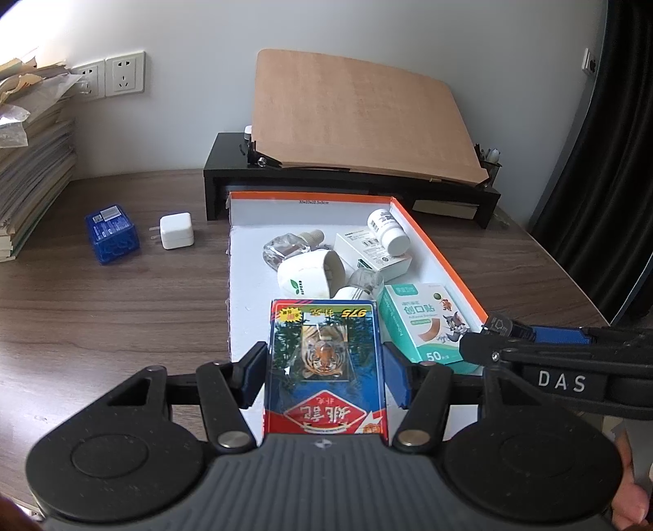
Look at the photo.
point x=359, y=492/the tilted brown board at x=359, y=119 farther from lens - the tilted brown board at x=359, y=119
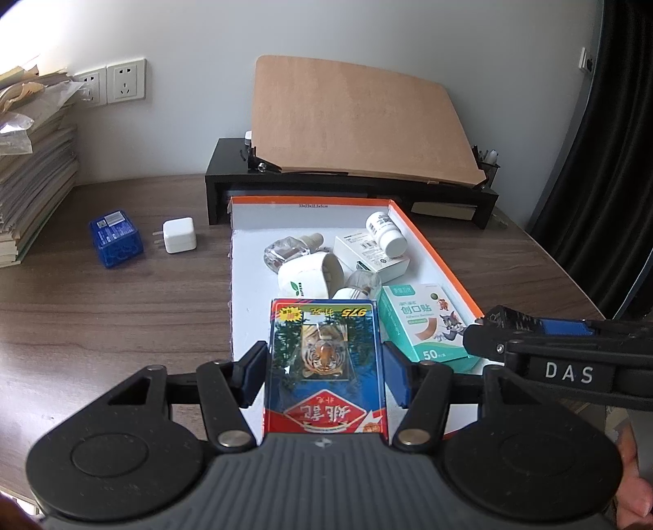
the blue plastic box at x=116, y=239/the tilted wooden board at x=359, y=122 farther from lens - the tilted wooden board
